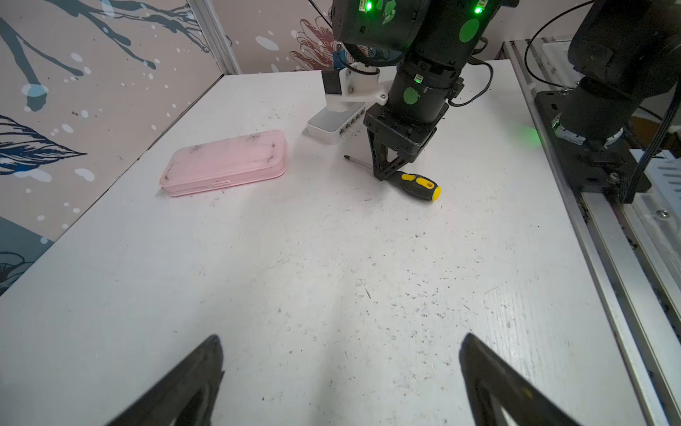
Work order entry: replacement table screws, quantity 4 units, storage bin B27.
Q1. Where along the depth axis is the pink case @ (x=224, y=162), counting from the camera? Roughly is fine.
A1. 378 millimeters

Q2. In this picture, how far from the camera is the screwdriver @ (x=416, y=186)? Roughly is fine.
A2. 303 millimeters

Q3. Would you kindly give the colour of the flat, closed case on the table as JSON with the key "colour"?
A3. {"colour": "pink"}

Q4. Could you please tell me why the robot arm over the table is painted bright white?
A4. The robot arm over the table is actually black, not bright white.

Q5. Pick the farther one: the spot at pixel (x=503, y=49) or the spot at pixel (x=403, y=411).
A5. the spot at pixel (x=503, y=49)

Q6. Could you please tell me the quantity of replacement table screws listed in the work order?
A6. The work order lists a quantity of 4 units.

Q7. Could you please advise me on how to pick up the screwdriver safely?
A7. Please grasp it by its handle and keep the tip pointed away from people.

